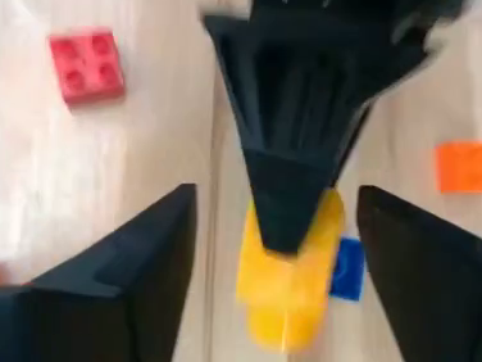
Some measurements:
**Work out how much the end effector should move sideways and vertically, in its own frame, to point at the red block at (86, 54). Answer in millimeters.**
The in-plane displacement from the gripper axis to the red block at (86, 54) amounts to 87 mm left and 23 mm up.

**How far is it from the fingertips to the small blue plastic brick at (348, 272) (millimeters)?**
Around 133 mm to the small blue plastic brick at (348, 272).

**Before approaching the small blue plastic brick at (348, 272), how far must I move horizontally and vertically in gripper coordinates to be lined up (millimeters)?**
In the gripper's own frame, pointing the fingers straight at the small blue plastic brick at (348, 272) calls for a shift of 48 mm right and 88 mm down.

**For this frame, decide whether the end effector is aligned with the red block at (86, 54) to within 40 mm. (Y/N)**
N.

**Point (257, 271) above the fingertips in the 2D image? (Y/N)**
N.

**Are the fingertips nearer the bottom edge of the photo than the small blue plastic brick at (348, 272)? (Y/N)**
N.

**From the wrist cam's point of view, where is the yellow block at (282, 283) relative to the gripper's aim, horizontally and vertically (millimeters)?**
About 4 mm right and 37 mm down.

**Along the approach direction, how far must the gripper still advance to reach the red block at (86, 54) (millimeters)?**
Approximately 113 mm.

